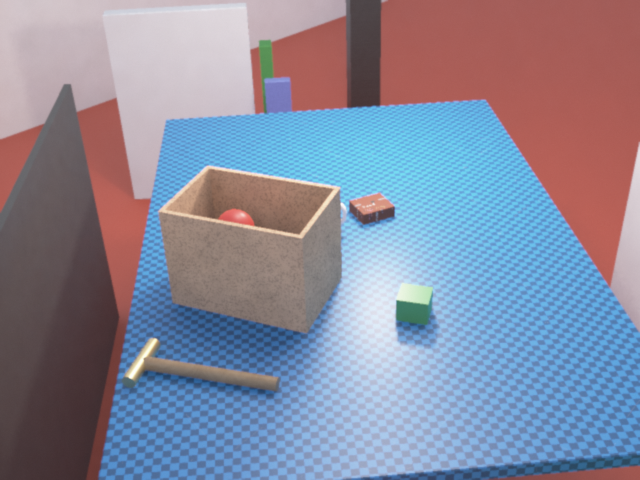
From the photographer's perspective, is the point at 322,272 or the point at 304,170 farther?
the point at 304,170

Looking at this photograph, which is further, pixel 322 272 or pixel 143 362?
pixel 322 272

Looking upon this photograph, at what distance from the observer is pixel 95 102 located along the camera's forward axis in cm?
447.5

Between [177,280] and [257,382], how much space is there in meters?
0.32

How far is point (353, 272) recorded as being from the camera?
173.7cm

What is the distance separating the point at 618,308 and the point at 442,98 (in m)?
2.95

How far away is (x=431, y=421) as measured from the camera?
1360 millimetres

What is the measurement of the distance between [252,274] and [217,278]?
0.08 meters

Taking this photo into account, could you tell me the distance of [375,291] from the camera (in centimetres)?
167.6

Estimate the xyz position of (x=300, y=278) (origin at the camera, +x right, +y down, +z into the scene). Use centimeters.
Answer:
(-3.6, 7.2, 150.0)

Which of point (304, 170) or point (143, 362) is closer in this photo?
point (143, 362)

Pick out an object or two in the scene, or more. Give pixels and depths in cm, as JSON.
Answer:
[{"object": "block", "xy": [414, 303], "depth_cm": 155.8}, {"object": "hammer", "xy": [192, 371], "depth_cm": 145.4}]

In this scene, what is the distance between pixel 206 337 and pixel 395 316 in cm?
37.5

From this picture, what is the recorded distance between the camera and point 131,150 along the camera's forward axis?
3.43 m

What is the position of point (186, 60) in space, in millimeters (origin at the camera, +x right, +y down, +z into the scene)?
(-538, -723, 3238)

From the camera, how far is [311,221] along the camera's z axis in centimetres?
149.7

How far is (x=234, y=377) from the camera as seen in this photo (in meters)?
1.44

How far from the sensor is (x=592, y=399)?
4.568ft
